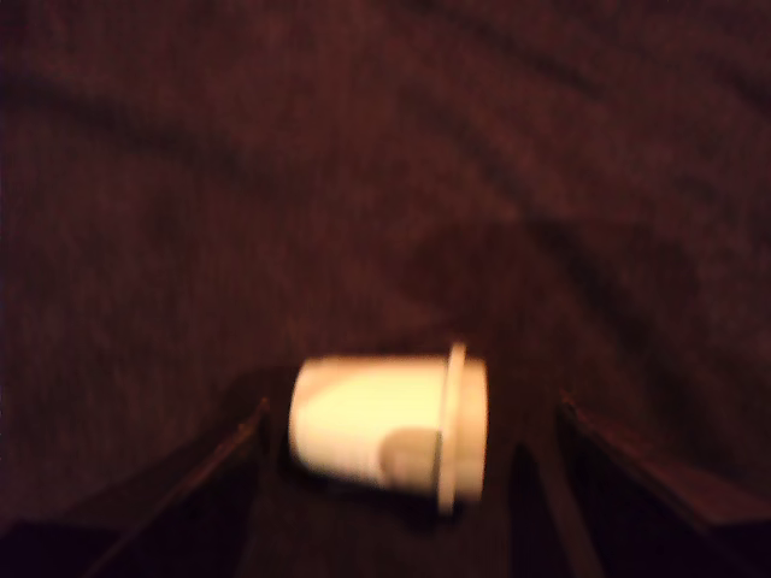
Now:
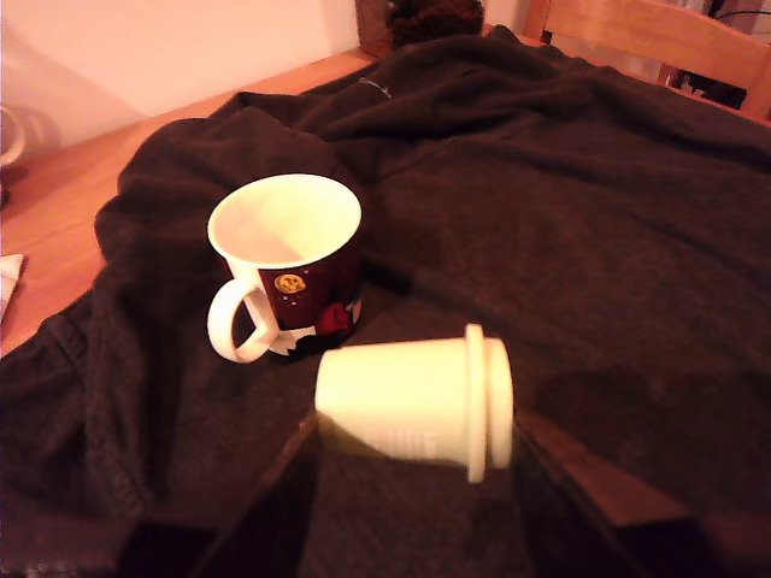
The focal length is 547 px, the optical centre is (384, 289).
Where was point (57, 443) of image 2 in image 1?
out of view
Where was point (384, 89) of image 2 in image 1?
out of view
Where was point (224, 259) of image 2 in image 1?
out of view
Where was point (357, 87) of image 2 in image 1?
out of view
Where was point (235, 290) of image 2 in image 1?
out of view
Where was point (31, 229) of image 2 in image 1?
out of view
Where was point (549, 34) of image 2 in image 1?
out of view
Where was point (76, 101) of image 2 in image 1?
out of view
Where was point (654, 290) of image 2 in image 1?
[358, 56]
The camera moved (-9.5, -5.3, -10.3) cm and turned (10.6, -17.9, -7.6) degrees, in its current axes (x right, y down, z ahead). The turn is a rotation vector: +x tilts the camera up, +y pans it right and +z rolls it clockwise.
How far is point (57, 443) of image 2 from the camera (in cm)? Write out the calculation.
Same point in image 1: out of view, so can't triangulate
Depth: about 28.3 cm
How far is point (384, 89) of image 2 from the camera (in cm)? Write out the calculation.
Same point in image 1: out of view, so can't triangulate
Depth: about 50.5 cm
